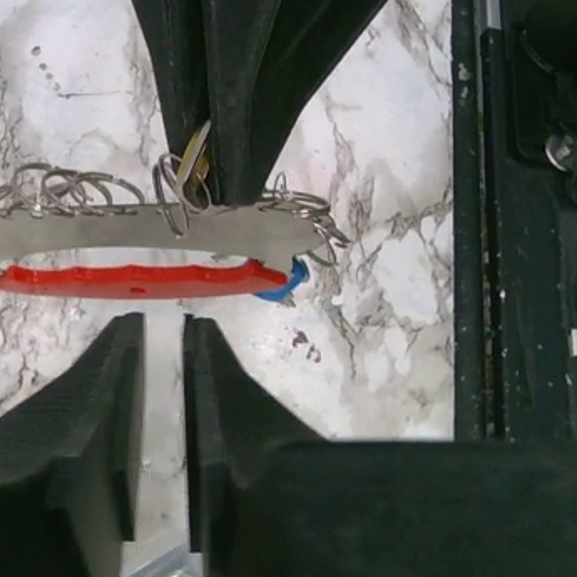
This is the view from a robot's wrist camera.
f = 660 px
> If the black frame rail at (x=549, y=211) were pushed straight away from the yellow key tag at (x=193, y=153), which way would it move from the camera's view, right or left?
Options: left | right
right
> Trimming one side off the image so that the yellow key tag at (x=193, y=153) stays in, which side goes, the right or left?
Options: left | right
right
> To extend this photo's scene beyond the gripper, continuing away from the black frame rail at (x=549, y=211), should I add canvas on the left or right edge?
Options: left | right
left
